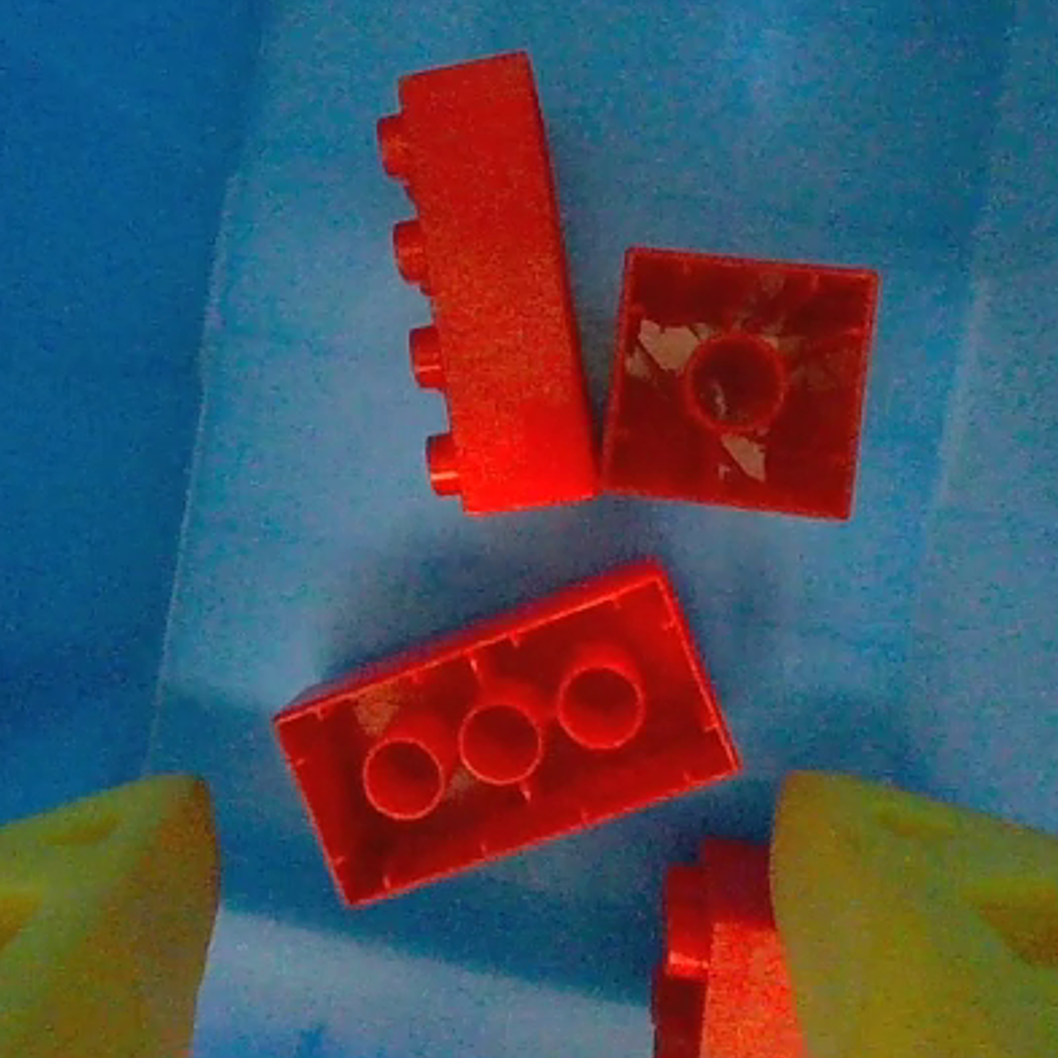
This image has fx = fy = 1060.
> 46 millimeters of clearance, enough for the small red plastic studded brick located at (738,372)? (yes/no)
yes
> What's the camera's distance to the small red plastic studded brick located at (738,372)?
approx. 14.0 centimeters
